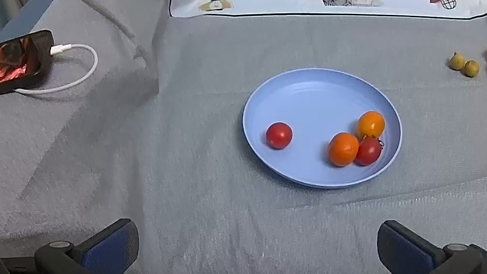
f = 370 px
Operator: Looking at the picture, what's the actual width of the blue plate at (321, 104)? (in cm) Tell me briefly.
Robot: Measured across, the blue plate at (321, 104) comes to 19.3 cm.
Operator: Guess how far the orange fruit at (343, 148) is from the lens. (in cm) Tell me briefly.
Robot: The orange fruit at (343, 148) sits 39.6 cm from the camera.
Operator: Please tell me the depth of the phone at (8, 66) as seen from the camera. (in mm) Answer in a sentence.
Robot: The phone at (8, 66) lies at roughly 293 mm from the camera.
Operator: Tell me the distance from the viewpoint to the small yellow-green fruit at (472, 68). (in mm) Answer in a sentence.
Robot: The estimated depth of the small yellow-green fruit at (472, 68) from the camera is 510 mm.
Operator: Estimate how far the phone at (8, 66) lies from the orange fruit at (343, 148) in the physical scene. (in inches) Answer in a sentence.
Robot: In the real scene, the orange fruit at (343, 148) and the phone at (8, 66) are separated by 14.2 in, point to point.
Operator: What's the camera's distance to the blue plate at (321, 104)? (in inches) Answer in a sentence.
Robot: The estimated depth of the blue plate at (321, 104) from the camera is 18.8 in.
